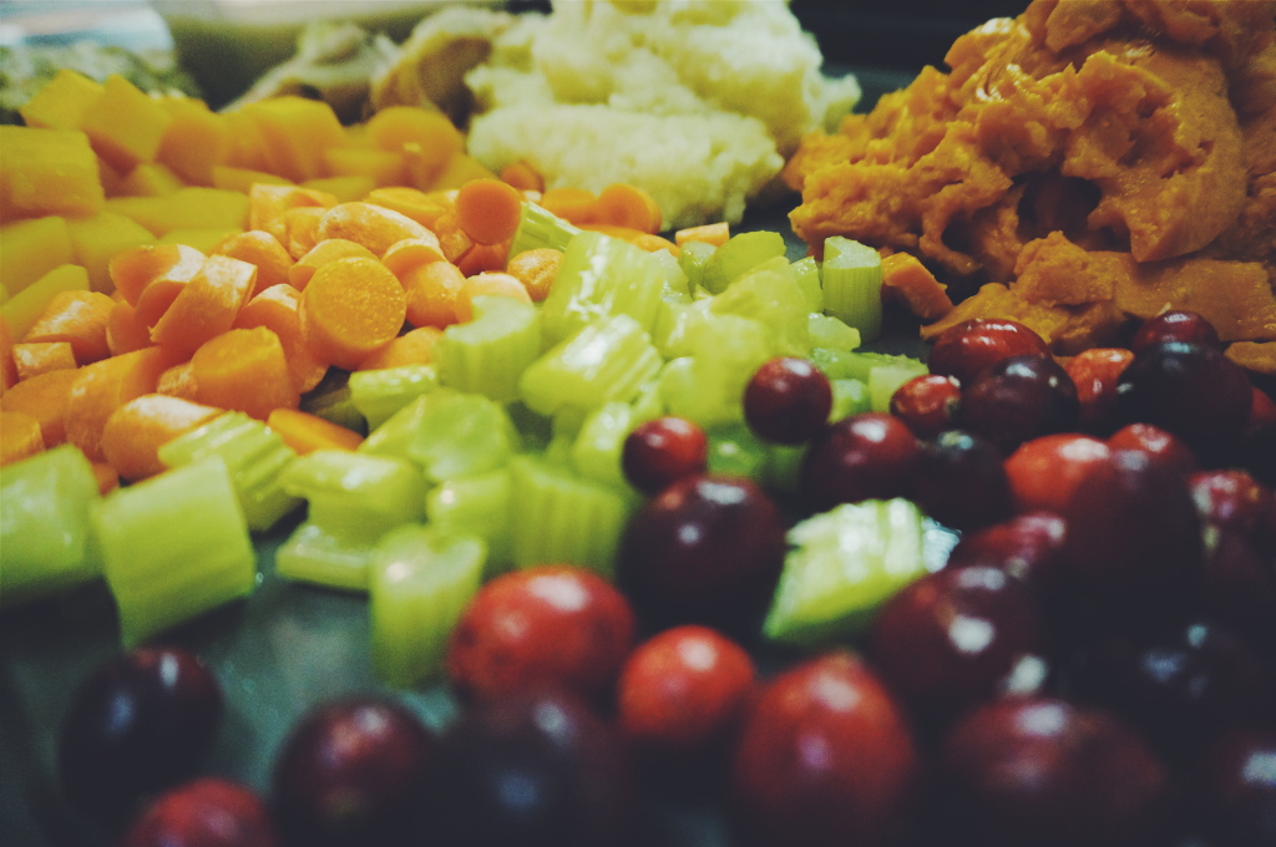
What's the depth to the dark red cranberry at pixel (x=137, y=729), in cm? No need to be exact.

8 cm, roughly.

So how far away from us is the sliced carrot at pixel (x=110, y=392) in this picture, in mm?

126 mm.

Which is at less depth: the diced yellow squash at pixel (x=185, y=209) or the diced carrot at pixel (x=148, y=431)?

Going with the diced carrot.

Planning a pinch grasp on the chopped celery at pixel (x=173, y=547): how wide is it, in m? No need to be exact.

0.02 m, roughly.

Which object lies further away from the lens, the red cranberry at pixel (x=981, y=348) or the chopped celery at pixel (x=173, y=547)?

The red cranberry, I'd say.

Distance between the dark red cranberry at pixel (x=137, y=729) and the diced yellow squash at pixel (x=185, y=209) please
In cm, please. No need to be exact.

About 11 cm, straight-line.

